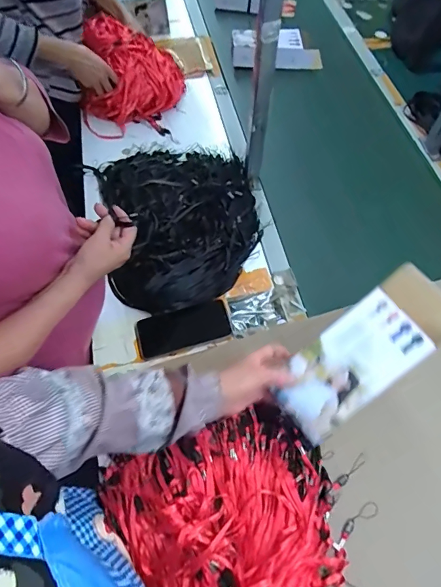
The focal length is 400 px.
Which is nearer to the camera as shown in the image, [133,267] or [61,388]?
[61,388]

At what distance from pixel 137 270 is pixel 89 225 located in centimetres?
17.6

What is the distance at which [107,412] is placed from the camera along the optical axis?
0.423 m

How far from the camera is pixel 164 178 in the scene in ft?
2.641

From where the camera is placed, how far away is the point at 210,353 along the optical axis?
696 mm

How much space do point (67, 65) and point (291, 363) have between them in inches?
31.36

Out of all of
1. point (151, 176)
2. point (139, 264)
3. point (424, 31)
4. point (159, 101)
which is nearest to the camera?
point (139, 264)

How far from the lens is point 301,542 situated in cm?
51.2

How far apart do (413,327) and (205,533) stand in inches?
14.20

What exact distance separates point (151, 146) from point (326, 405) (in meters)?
0.725

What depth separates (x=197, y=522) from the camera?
1.619 ft

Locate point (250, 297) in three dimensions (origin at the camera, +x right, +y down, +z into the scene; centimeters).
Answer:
(5.7, 0.8, 75.1)

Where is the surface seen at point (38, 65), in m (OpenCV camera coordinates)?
(-0.379, -0.475, 0.829)

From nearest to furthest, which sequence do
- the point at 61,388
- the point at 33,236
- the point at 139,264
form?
the point at 61,388 → the point at 33,236 → the point at 139,264

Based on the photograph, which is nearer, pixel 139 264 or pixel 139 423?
pixel 139 423

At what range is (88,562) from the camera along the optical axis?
0.280 m

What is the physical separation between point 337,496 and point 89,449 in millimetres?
370

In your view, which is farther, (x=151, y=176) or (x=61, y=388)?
(x=151, y=176)

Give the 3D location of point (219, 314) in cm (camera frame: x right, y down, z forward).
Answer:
(-0.2, 4.0, 77.6)

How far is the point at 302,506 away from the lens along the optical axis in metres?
0.533

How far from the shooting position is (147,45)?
984 mm

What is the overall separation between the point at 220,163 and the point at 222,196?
0.439ft

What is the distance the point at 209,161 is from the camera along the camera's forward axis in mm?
893
